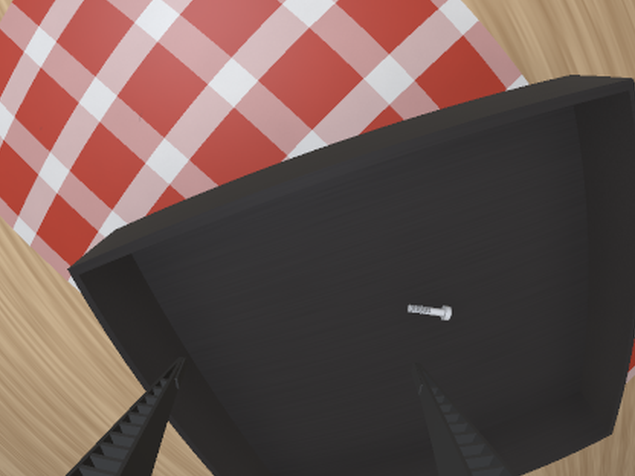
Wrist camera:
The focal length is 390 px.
1. Checking: how far is point (190,302) from my camera right now?
Maybe 202 mm.
2. In three-dimensional space, how far apart are the bolt located at (434,311) and point (377,205)?
It comes to 65 mm.
3. What distance is there between the tray located at (345,283) and point (190,302)?
It comes to 84 mm.
4. For this photo, is point (419,154) or point (626,411) closer to the camera?
Point (419,154), I think.
